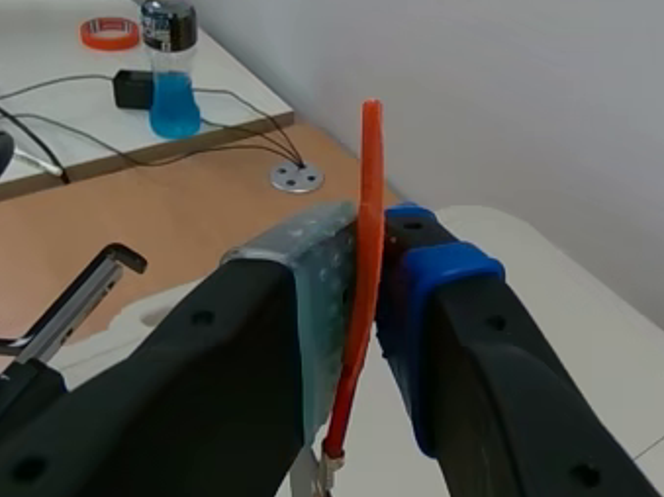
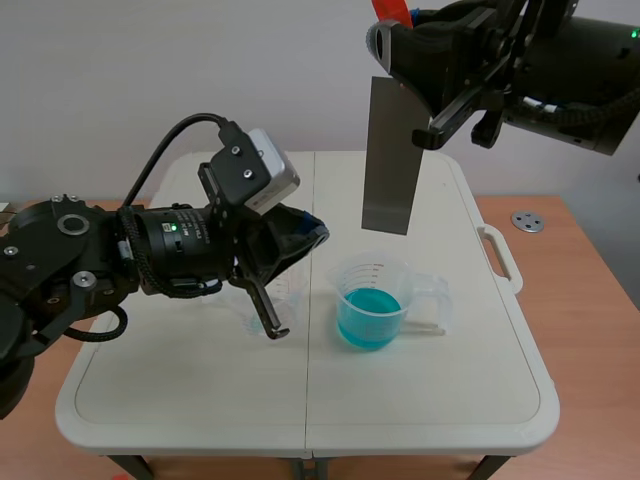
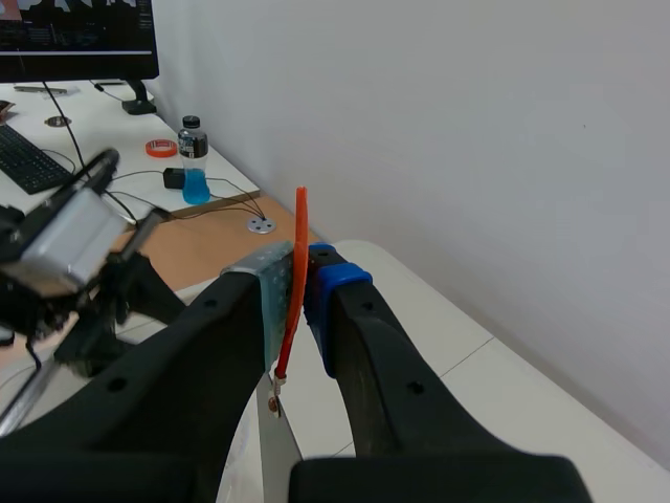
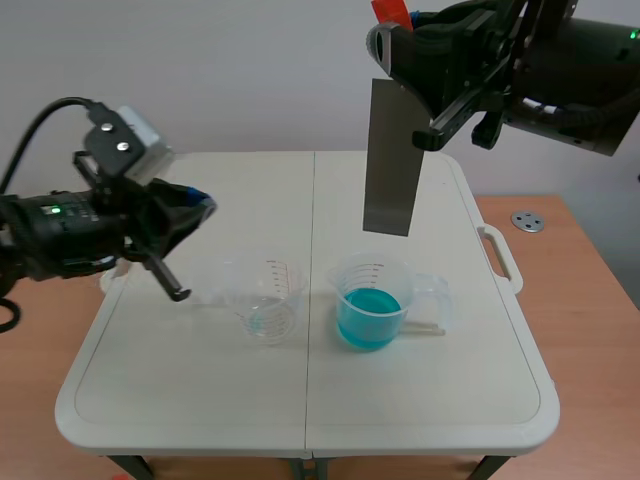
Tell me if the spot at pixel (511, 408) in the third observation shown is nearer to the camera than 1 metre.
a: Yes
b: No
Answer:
a
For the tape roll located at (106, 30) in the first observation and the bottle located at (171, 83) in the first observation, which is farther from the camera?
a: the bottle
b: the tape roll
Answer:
b
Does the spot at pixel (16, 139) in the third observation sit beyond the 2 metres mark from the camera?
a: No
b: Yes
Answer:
a
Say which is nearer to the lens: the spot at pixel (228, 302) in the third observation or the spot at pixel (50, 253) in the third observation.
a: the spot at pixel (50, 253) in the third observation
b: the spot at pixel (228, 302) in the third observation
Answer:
b
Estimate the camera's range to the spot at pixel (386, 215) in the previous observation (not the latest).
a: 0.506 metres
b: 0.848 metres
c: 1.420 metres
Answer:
b
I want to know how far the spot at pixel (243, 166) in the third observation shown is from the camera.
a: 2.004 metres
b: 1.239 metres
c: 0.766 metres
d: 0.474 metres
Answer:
b
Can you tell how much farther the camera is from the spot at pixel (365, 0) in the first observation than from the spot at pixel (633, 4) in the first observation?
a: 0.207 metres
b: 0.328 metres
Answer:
b
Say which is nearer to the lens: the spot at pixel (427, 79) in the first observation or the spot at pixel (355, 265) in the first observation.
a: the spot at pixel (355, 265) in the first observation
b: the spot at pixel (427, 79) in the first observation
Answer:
a
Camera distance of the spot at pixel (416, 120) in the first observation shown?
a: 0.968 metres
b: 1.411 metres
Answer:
a
